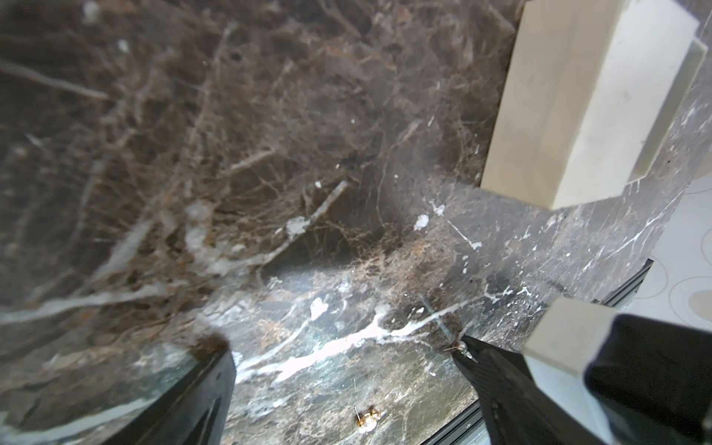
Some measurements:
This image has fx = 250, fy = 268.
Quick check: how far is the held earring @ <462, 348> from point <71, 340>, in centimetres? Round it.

Around 22 cm.

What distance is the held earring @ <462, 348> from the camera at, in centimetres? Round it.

That's 20 cm.

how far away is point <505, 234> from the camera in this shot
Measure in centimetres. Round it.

Its depth is about 17 cm.

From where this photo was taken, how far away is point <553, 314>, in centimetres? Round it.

It's about 10 cm away.

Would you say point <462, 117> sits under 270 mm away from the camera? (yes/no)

yes

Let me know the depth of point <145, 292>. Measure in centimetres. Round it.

About 8 cm from the camera.

